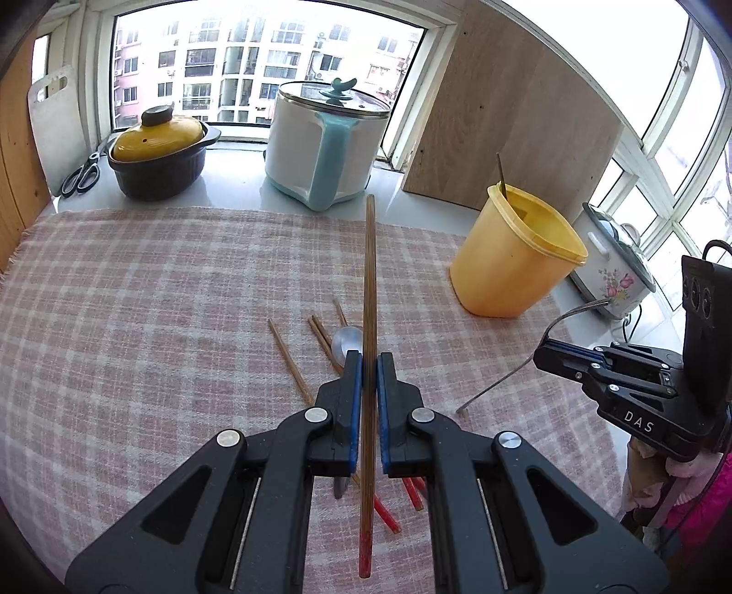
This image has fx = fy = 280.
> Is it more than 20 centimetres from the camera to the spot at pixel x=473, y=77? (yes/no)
yes
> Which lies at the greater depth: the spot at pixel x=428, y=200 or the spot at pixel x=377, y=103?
the spot at pixel x=428, y=200
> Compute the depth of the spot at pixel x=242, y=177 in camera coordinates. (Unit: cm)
approximately 39.0 centimetres
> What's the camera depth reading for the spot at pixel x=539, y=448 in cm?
approximately 24.0 centimetres
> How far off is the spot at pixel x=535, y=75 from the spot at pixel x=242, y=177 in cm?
approximately 56.8 centimetres
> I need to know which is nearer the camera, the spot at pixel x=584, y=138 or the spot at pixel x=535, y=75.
the spot at pixel x=535, y=75
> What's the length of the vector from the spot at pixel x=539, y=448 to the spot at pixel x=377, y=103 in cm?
approximately 50.7 centimetres
